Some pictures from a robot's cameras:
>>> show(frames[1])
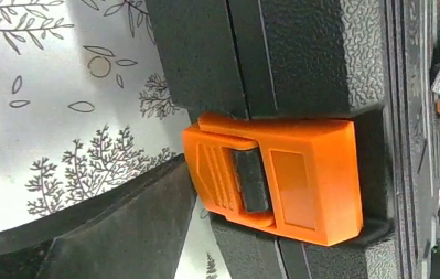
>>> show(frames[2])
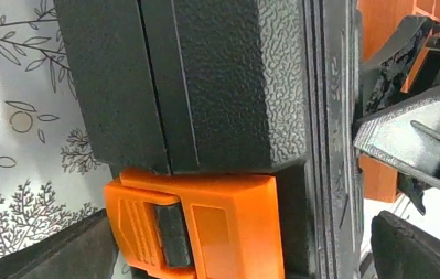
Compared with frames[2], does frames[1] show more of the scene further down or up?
Down
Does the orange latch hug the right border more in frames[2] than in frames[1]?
No
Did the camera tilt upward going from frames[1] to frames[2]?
Yes
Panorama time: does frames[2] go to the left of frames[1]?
No
